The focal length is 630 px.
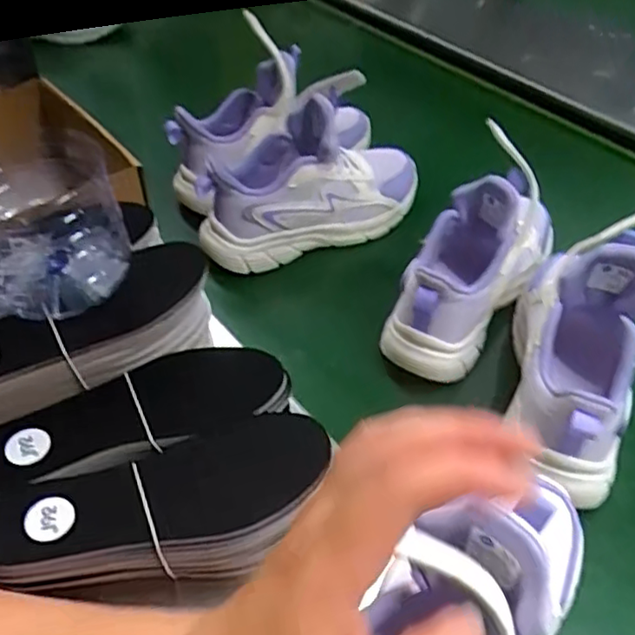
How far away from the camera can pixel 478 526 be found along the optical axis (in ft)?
0.95

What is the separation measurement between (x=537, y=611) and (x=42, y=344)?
1.076 feet

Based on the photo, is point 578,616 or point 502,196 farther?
point 502,196

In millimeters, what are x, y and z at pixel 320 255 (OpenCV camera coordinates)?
(3, -63, 640)

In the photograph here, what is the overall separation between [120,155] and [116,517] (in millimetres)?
295

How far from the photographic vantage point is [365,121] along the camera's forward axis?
0.75m

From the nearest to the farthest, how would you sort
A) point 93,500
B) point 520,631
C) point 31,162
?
point 520,631
point 93,500
point 31,162

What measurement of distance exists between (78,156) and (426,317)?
27.3cm

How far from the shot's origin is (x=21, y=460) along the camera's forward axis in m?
0.40

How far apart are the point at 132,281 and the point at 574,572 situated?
348 millimetres

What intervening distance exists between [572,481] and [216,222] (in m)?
0.37

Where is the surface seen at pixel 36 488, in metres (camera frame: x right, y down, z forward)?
(-0.170, 0.103, 0.382)

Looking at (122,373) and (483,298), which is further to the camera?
(483,298)

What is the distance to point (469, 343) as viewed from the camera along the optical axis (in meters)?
0.52

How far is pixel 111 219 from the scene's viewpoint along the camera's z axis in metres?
0.44

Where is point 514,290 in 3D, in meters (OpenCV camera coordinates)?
(0.183, -0.025, 0.586)

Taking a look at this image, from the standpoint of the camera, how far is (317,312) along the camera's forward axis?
59.9 centimetres

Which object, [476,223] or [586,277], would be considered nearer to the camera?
[586,277]

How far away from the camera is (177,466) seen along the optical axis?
1.334 ft

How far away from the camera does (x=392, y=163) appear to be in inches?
25.74

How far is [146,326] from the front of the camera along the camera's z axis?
1.407 feet

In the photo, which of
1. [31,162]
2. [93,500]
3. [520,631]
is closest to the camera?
[520,631]

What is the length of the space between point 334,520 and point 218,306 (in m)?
0.44
